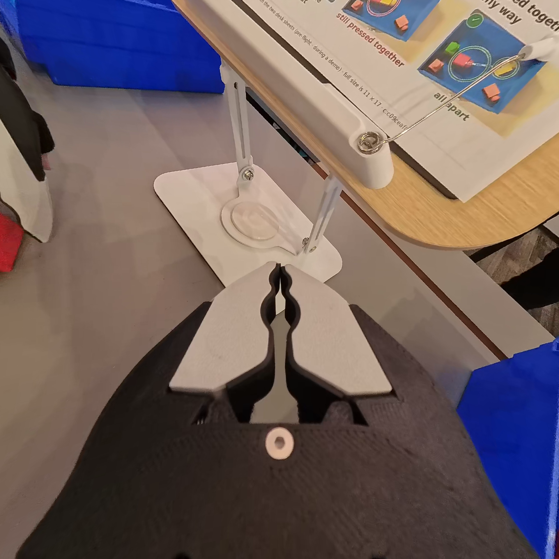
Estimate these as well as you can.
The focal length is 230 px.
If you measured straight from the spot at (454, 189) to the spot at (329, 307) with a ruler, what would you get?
90 millimeters
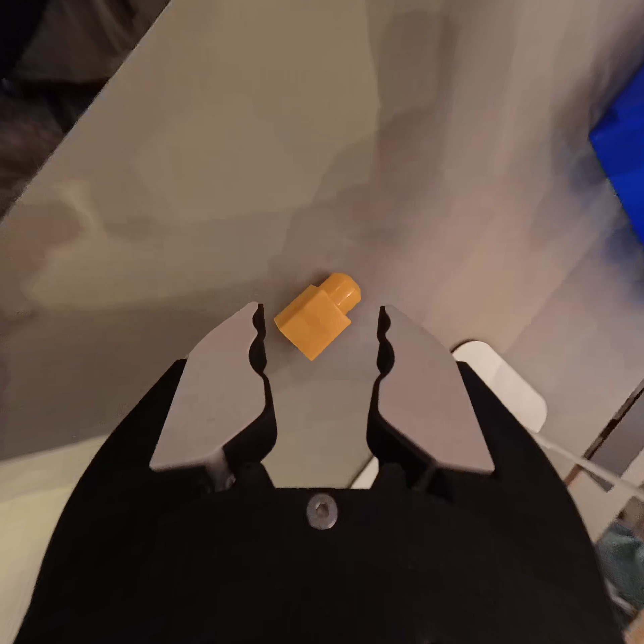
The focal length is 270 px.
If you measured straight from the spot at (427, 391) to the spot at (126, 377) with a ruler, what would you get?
188 millimeters
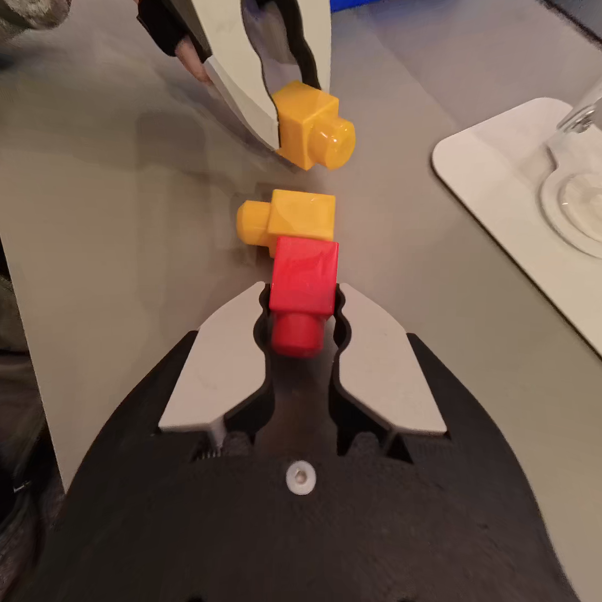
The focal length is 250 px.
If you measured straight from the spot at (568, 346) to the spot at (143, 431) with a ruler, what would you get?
237 millimeters
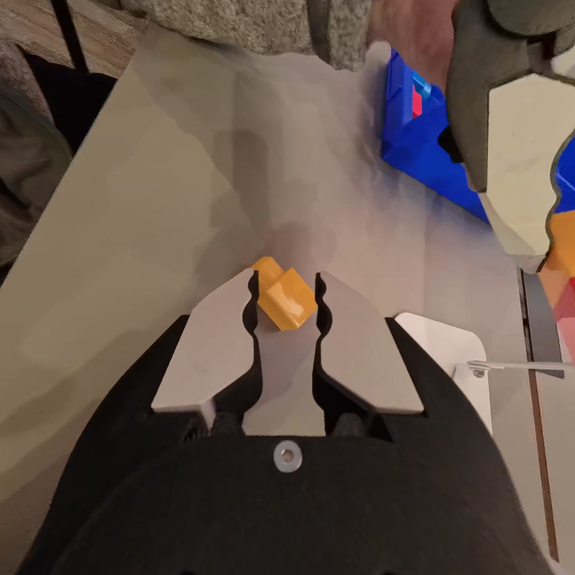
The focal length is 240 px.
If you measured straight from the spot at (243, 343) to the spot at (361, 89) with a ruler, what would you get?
391 millimeters
